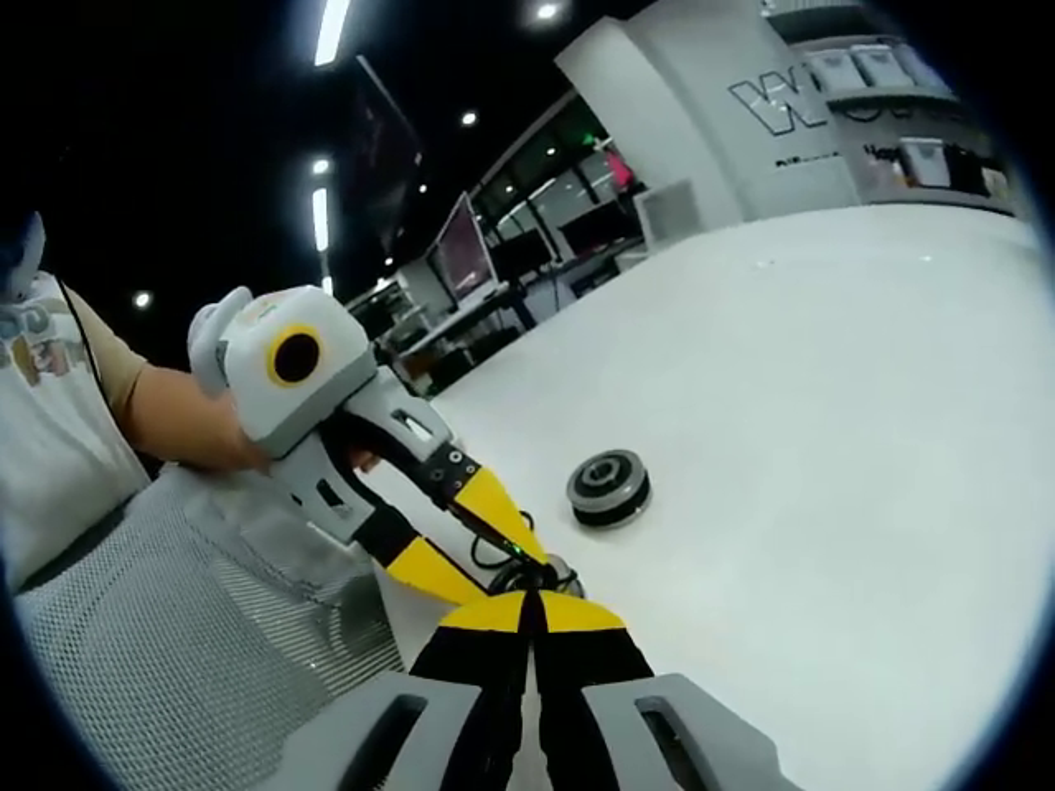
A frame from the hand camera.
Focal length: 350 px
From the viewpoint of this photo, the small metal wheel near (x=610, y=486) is 16.2 cm away.
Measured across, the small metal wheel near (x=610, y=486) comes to 4.0 cm.
